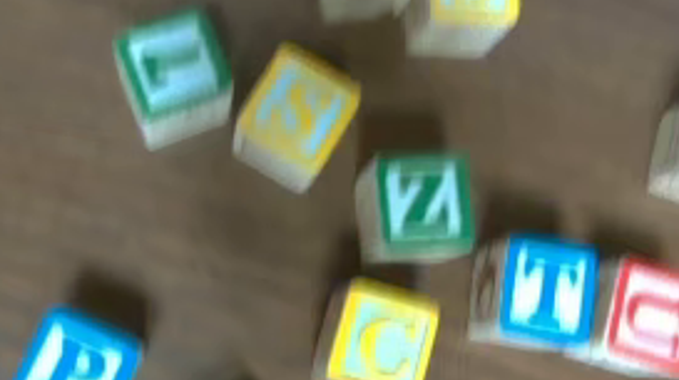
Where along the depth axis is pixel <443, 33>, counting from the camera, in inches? around 11.2 inches
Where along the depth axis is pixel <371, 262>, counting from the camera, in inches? around 11.0 inches
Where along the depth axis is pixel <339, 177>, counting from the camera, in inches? around 11.2 inches
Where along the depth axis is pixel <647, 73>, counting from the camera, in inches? around 12.4 inches
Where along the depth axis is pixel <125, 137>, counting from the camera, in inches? around 10.8 inches
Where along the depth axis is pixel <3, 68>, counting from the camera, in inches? around 10.6 inches
